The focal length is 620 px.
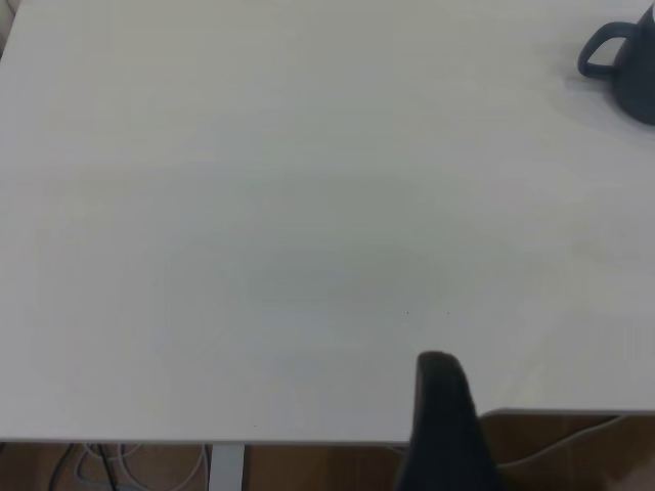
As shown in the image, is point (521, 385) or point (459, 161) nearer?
point (521, 385)

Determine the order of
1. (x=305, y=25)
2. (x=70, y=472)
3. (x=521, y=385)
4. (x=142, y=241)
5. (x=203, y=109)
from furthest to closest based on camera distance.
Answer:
(x=70, y=472) > (x=305, y=25) > (x=203, y=109) > (x=142, y=241) > (x=521, y=385)

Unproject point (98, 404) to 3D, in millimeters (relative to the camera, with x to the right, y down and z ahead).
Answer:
(-171, 110, 460)

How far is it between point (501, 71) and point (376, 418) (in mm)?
347

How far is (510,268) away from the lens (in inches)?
19.89

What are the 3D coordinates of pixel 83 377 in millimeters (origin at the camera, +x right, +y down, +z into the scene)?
(-186, 93, 468)

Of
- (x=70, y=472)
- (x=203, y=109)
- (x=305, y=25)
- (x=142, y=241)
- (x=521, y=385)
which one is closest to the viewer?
(x=521, y=385)

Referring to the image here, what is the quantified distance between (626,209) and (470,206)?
0.129 meters

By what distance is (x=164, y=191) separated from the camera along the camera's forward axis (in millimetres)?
537

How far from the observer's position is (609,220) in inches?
20.63

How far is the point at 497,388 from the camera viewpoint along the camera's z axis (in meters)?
0.464

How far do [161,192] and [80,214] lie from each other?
6.8cm

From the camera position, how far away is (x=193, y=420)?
1.492 feet

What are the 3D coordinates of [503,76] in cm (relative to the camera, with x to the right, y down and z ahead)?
(15.8, -16.6, 59.1)

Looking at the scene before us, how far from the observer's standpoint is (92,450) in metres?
1.193

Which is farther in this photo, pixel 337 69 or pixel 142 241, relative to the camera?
pixel 337 69

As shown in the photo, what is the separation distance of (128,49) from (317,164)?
22.4cm

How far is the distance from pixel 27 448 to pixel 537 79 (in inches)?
43.74

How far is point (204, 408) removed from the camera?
45.8 centimetres

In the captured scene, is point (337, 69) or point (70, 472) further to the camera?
point (70, 472)

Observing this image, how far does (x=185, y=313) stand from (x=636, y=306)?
0.350m

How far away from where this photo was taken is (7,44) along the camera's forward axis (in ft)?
1.998

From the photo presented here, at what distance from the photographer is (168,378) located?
46.7 centimetres
